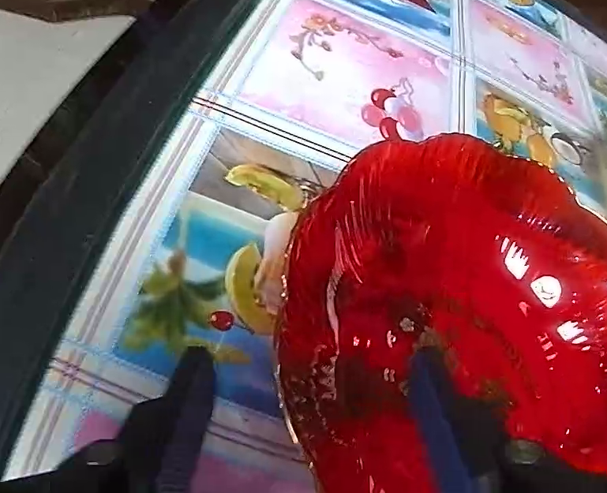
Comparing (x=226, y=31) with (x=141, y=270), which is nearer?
(x=141, y=270)

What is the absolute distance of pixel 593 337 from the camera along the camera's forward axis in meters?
0.216

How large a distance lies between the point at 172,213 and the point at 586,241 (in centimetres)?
20.2

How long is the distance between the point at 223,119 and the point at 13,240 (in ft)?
0.397

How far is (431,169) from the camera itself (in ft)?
0.697

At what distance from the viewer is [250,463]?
16.5 cm

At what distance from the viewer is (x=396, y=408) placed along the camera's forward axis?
0.187 m

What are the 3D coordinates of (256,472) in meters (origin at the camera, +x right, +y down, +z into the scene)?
(-0.018, 0.083, 0.164)

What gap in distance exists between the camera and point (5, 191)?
0.189m

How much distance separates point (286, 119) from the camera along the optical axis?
254 millimetres

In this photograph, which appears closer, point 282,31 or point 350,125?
point 350,125

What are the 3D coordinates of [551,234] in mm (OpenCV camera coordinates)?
(125, -5, 223)

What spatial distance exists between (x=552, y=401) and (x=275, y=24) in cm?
27.8

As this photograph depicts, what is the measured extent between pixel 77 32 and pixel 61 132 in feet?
4.314

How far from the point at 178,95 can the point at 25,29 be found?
135.9 cm

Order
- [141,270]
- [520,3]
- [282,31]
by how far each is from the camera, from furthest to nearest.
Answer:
[520,3], [282,31], [141,270]

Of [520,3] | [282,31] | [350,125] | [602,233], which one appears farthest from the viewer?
[520,3]

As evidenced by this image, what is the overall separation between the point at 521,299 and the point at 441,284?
45mm

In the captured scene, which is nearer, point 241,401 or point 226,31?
point 241,401

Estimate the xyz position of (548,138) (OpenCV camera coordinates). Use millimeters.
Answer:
(185, -81, 328)

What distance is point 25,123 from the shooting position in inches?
41.47

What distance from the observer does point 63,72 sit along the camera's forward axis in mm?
1162

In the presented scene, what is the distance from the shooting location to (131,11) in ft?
4.359
